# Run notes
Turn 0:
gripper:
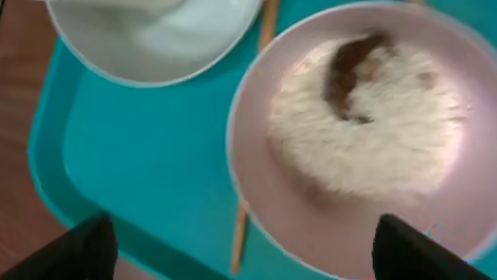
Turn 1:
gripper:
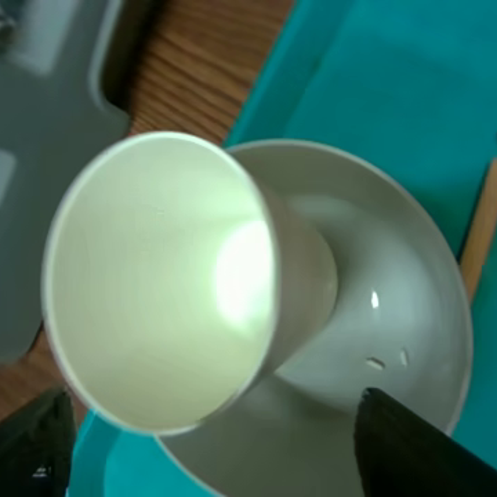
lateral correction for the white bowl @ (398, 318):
right
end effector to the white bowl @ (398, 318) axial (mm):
70
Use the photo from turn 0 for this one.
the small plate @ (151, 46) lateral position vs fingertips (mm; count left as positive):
54
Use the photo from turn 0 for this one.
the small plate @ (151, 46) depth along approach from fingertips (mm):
138
